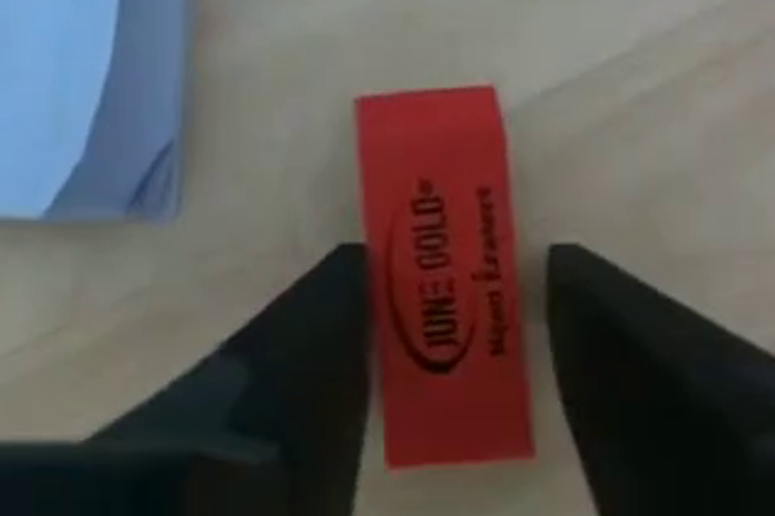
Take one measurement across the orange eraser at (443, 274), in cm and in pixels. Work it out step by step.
Real span ≈ 4.7 cm
Opposite edges: (426, 92), (461, 462)
Apparent span = √((461 − 426)² + (462 − 92)²) = 372 px
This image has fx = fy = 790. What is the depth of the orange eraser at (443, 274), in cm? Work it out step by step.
Depth = focal length × real span / apparent span = 790 × 4.7 / 372 = 10.0 cm
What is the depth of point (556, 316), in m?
0.101
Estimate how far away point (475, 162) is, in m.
0.100
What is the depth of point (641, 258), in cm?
11.0
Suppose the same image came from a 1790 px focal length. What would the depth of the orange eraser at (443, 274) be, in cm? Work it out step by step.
Depth = focal length × real span / apparent span = 1790 × 4.7 / 372 = 22.6 cm
